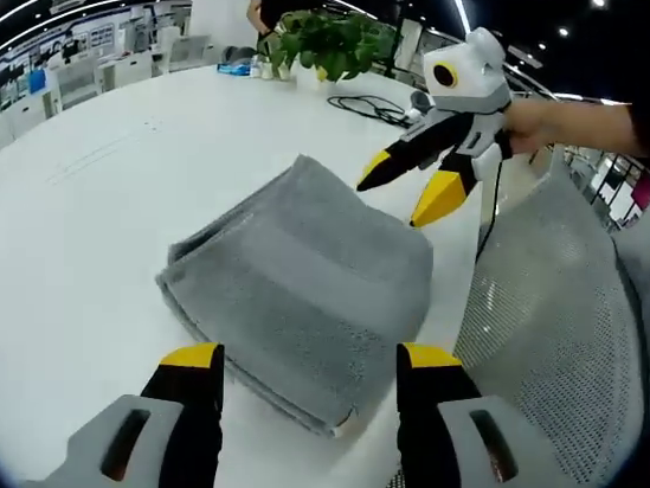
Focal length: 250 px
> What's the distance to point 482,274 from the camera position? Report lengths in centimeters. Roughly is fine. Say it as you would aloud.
Twenty-seven centimetres.
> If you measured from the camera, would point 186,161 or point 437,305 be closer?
Point 437,305.
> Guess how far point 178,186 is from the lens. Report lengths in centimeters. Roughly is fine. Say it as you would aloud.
Twenty-seven centimetres.
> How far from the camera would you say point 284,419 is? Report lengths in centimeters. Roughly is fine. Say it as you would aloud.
Fourteen centimetres.
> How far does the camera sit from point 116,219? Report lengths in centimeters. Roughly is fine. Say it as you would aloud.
Twenty-one centimetres.
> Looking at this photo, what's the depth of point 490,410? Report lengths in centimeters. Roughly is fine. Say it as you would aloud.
Five centimetres.
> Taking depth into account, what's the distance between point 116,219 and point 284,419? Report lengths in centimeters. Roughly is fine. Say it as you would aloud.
Twenty-six centimetres.
